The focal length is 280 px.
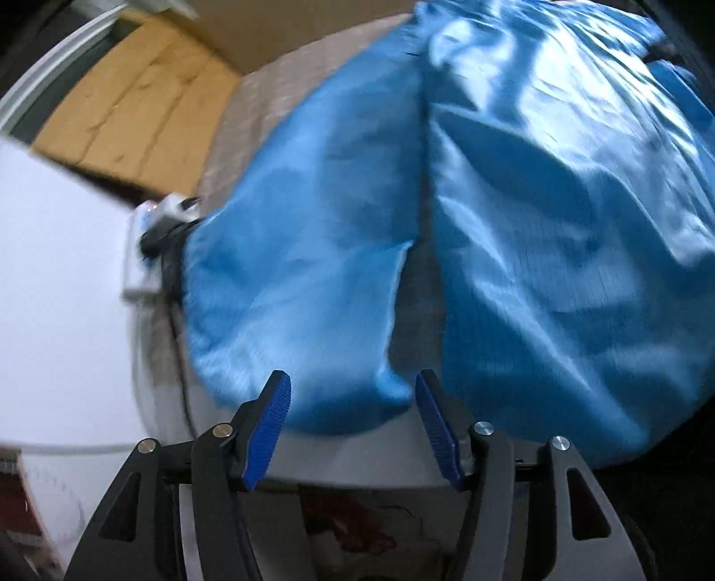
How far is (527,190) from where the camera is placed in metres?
0.135

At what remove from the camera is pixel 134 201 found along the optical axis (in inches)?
10.18

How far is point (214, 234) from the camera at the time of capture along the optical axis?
0.596 ft

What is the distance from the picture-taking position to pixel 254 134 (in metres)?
0.285

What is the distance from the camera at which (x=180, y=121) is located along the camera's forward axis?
0.269m

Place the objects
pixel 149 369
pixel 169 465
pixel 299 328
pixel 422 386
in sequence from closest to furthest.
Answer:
pixel 169 465, pixel 422 386, pixel 299 328, pixel 149 369

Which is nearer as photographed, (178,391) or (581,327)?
(581,327)

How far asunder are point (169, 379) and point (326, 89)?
0.338m

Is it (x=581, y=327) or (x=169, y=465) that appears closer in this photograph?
(x=169, y=465)

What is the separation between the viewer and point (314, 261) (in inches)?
7.39

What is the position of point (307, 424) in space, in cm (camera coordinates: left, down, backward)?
(2.7, 6.8, -14.0)

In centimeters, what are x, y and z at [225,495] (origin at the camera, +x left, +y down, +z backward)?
(3.0, 4.4, -4.6)

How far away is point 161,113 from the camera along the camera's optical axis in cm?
23.9

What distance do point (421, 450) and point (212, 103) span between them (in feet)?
1.684

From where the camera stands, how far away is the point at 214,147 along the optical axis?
0.315 metres

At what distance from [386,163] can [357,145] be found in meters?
0.036

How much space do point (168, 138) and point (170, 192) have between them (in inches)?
3.25
